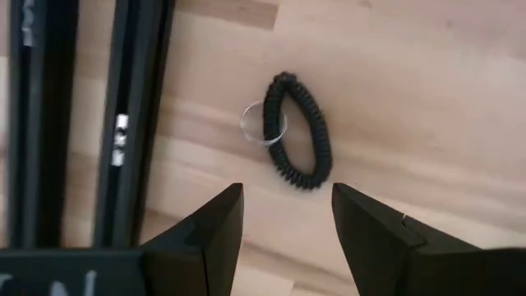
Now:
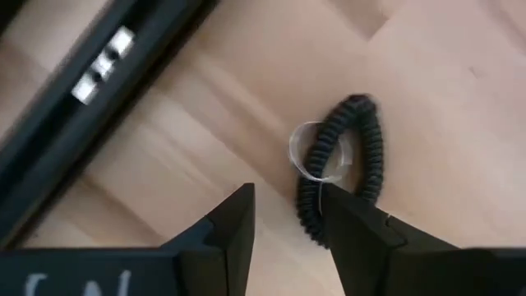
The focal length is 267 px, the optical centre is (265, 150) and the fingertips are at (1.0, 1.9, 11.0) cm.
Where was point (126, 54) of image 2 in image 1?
[128, 126]
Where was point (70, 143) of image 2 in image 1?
[126, 193]
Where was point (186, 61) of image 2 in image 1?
[167, 109]
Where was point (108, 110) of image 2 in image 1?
[136, 163]
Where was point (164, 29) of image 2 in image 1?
[141, 101]
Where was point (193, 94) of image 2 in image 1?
[185, 128]
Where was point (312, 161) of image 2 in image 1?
[268, 132]
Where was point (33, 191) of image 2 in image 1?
[122, 230]
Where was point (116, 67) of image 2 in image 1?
[126, 135]
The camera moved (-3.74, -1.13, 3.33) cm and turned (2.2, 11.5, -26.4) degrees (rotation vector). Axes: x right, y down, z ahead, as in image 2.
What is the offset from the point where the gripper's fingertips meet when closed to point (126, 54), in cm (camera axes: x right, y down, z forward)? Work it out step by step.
In image 1: (128, 126)
Lens distortion: small
Corrected for the turn = (128, 126) rotated by (-2.2, -11.5, 26.4) degrees = (82, 55)
Shift in x = 82 - 126 = -44 px
Pixels from centre = 82 - 265 = -183 px
Depth = (focal length × move right - pixels from centre × move ahead) / shift = (267 × (-3.74) - (-183) × 3.33) / (-44) = (-998.58 - (-609.39)) / (-44) = -389.19 / (-44) = 8.8 cm
Right of the camera = (x - centre x) × depth / focal length = (126 - 265) × 8.8 / 267 = -4.6 cm
Down from the camera = (y - centre y) × depth / focal length = (54 - 150) × 8.8 / 267 = -3.2 cm
From the fingertips = (right, down, depth) - fingertips = (-4.6, -3.2, 8.8) - (1.0, 1.9, 11.0) = (-5.6, -5.1, -2.2) cm
If I closed now, would that point be between the fingertips? no
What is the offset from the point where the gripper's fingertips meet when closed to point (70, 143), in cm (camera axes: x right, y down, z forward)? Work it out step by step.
In image 1: (126, 193)
Lens distortion: small
Corrected for the turn = (126, 193) rotated by (-2.2, -11.5, 26.4) degrees = (42, 121)
Shift in x = 42 - 70 = -28 px
Pixels from centre = 42 - 265 = -223 px
Depth = (focal length × move right - pixels from centre × move ahead) / shift = (267 × (-3.74) - (-223) × 3.33) / (-28) = (-998.58 - (-742.59)) / (-28) = -255.99 / (-28) = 9.1 cm
Right of the camera = (x - centre x) × depth / focal length = (70 - 265) × 9.1 / 267 = -6.6 cm
Down from the camera = (y - centre y) × depth / focal length = (143 - 150) × 9.1 / 267 = -0.2 cm
From the fingertips = (right, down, depth) - fingertips = (-6.6, -0.2, 9.1) - (1.0, 1.9, 11.0) = (-7.6, -2.1, -1.9) cm
If I closed now, would that point be between the fingertips? no
